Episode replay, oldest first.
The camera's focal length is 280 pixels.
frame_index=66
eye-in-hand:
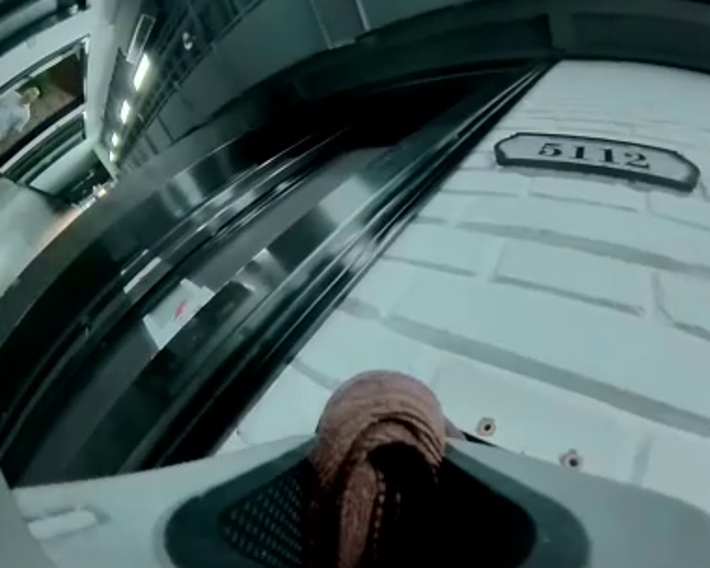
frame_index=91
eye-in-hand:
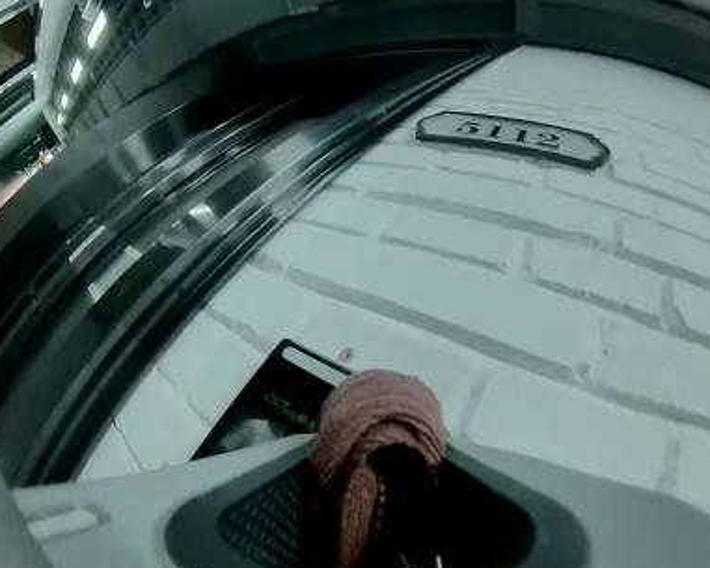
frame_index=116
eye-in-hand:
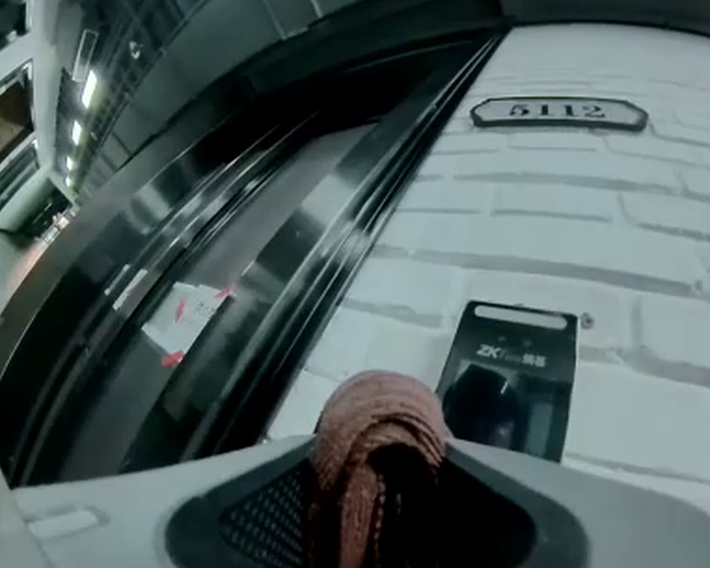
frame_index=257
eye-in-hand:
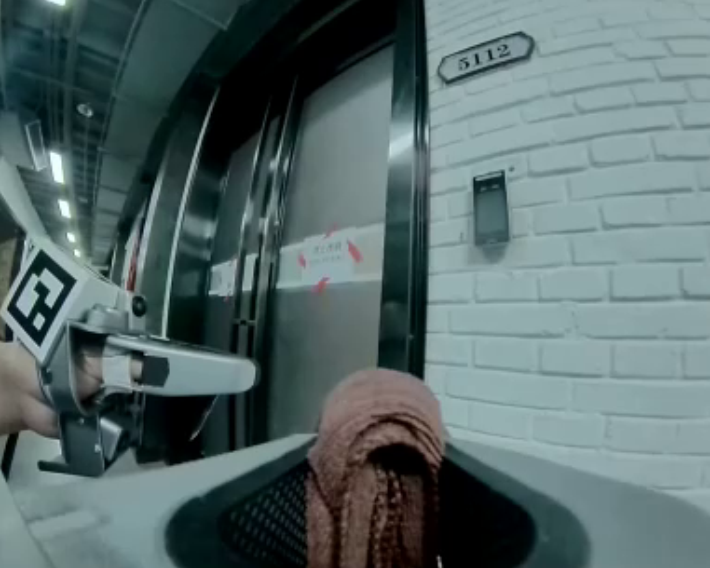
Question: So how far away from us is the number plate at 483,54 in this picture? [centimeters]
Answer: 58.7

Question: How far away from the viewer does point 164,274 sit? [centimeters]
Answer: 200.6

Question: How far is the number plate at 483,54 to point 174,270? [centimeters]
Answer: 224.0

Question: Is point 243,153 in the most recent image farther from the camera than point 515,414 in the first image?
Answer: yep

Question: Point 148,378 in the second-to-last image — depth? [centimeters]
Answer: 63.3

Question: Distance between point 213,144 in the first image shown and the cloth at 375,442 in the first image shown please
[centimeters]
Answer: 252.8

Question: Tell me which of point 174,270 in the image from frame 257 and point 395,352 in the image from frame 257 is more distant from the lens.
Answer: point 174,270 in the image from frame 257

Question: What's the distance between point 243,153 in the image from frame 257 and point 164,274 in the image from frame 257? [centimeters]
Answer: 110.0

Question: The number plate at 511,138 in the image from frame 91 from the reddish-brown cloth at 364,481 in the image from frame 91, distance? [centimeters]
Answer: 40.8

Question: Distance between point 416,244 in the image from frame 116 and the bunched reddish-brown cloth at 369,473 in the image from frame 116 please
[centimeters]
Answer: 21.9

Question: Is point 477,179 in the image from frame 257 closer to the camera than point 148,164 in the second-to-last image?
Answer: yep

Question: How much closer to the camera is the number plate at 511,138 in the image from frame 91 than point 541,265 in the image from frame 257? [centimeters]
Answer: 13.8

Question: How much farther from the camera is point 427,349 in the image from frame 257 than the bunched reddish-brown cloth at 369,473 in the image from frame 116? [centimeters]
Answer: 50.8

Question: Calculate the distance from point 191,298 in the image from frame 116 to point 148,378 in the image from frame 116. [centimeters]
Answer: 25.8

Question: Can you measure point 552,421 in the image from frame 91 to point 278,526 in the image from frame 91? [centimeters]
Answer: 14.4

